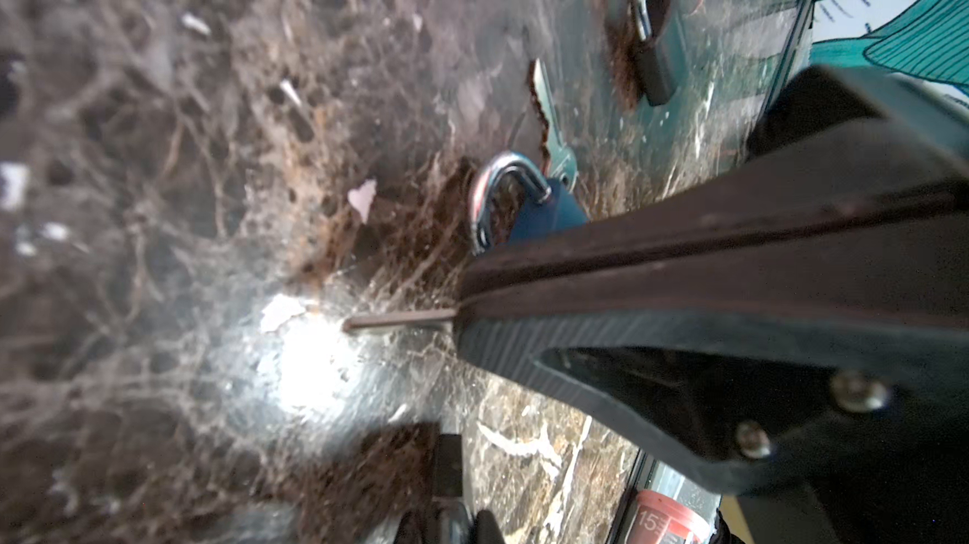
If the picture loses rows of pixels from its bottom, does the blue padlock seen at [525, 211] outlast the dark padlock seen at [652, 62]?
=> no
Would swinging the camera right bring the dark padlock seen at [652, 62] closer to the middle of the image?
=> yes
Suppose two copies of the dark padlock seen at [652, 62] slid sideways at the same speed in opposite directions. Which way, left or right, is the one that exits the photo first going?
=> right
